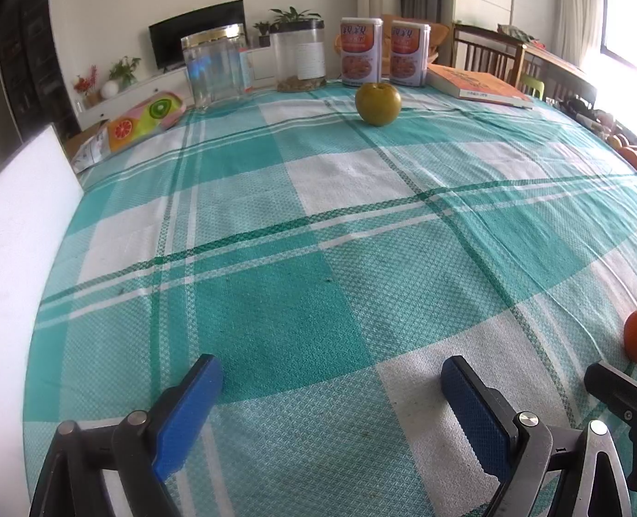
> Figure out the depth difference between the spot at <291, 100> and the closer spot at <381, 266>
About 198 millimetres
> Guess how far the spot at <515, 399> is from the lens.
About 91 millimetres
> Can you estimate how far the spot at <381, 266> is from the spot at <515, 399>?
About 95 millimetres
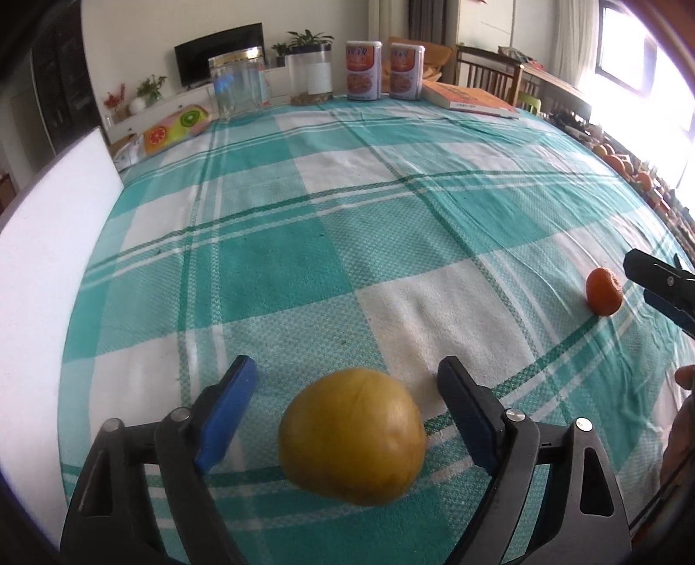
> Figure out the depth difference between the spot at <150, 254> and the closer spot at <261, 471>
About 79 millimetres
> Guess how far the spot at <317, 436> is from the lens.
About 68 millimetres
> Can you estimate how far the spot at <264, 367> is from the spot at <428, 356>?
About 77 millimetres
